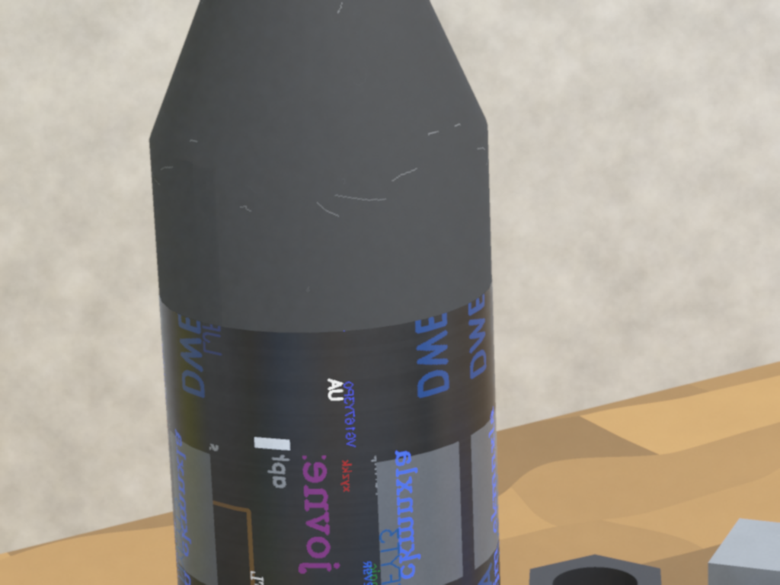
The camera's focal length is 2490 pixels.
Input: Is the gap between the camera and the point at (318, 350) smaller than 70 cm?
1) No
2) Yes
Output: 2
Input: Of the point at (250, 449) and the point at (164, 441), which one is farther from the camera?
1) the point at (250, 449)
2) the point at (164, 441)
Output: 2
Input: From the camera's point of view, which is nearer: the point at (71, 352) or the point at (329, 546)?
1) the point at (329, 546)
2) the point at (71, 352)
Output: 1
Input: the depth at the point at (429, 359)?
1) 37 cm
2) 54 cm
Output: 2
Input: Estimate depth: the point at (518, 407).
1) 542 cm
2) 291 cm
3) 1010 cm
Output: 2
